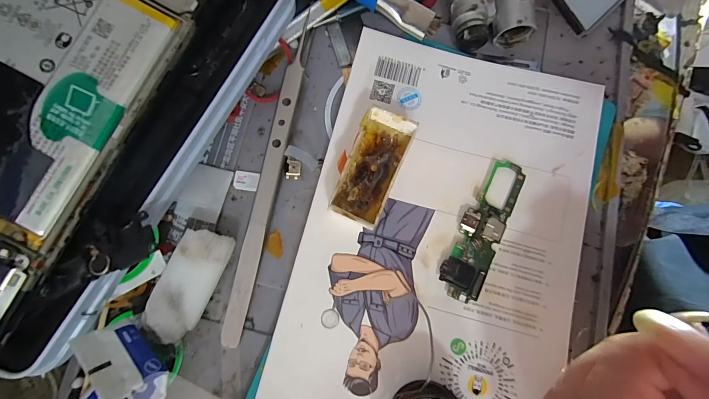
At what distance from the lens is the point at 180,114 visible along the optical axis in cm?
13.1

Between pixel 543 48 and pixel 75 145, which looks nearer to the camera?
pixel 75 145

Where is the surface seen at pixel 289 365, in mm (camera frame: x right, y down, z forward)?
(-27, 68, 133)

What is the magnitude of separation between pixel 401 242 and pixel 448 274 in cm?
2.4

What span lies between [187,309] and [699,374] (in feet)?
0.542

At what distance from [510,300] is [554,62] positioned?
125mm

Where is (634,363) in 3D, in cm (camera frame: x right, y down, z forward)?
(8.1, 4.7, 9.3)

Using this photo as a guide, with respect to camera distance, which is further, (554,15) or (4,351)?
(554,15)

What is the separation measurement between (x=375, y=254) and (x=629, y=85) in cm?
16.0

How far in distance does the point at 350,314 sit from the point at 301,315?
21mm

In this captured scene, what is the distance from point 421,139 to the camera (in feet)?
0.493

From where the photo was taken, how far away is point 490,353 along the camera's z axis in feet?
0.433

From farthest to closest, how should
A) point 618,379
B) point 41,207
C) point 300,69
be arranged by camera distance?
point 300,69
point 41,207
point 618,379

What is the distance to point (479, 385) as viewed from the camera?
0.424 ft

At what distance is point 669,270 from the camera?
10.05 inches

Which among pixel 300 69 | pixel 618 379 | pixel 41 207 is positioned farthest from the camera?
pixel 300 69

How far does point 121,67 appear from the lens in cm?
11.8

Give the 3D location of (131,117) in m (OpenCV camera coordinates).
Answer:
(-0.082, -0.030, 0.119)

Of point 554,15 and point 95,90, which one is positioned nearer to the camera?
point 95,90

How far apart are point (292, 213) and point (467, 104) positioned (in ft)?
0.323

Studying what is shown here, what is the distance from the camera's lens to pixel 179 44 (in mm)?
123

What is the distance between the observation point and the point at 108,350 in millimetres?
118

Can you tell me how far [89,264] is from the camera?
4.63 inches
